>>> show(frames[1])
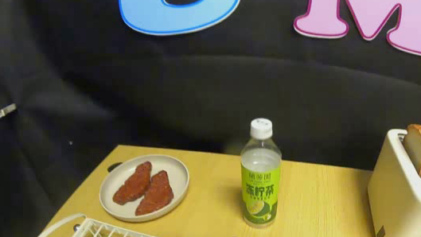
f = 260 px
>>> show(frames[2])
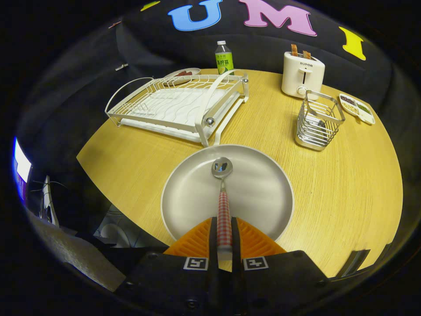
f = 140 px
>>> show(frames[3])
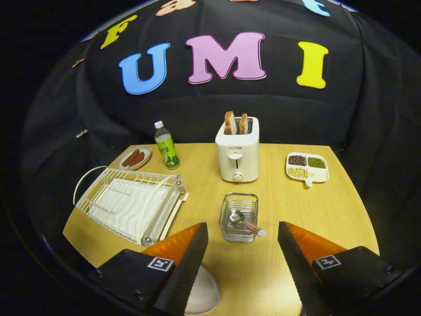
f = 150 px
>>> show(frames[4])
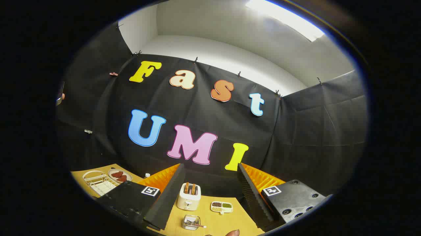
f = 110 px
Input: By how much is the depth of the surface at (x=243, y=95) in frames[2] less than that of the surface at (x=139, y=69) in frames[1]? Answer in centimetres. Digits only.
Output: 26.3
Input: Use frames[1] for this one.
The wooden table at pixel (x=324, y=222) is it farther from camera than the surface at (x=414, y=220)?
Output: yes
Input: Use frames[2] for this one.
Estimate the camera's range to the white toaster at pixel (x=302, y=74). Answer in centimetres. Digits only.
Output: 26.3
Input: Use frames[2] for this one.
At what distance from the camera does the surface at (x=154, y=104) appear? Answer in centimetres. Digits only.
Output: 45.0
